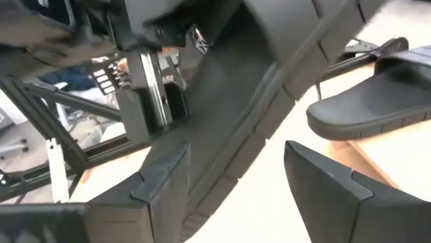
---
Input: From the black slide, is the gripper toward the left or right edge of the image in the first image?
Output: Left
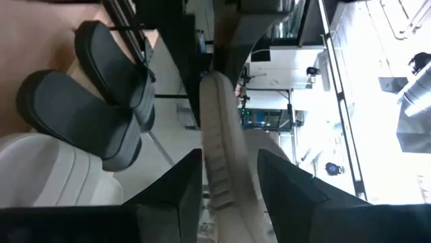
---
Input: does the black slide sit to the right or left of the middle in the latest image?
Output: Left
